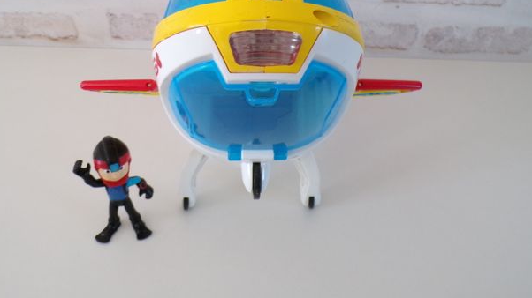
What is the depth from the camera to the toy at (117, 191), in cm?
29.2
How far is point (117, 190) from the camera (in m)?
0.28
